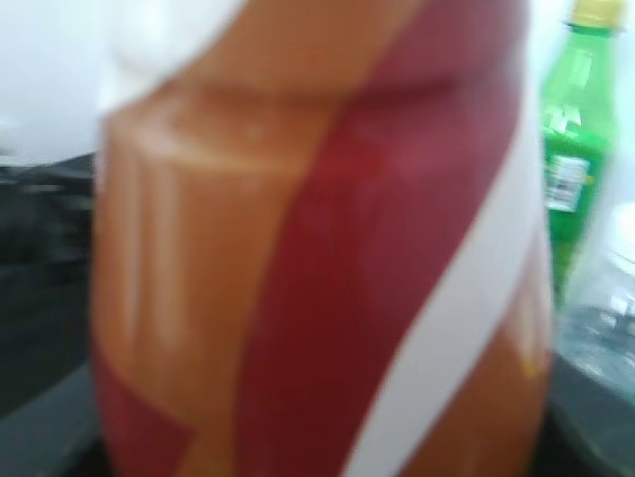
Q1. Let me know the depth of the point at 577,202. Measure in m.
A1. 0.279

Q2. Can you tell how far the point at 559,228 is from the camera (m)?
A2. 0.287

Q3. dist the point at 560,271 to the point at 560,132 (m)?
A3. 0.079

Q4. Please report the distance between the lens and the point at 556,237. Measure in m.
A4. 0.290

Q5. Estimate the camera's range to the point at 560,132. Measure in m.
A5. 0.270

Q6. What's the depth to the point at 560,271 (m)?
A6. 0.303

Q7. Estimate the camera's range to the point at 606,64. Measure in m.
A7. 0.266

Q8. dist the point at 556,237 to the point at 606,64 (m)?
A8. 0.089

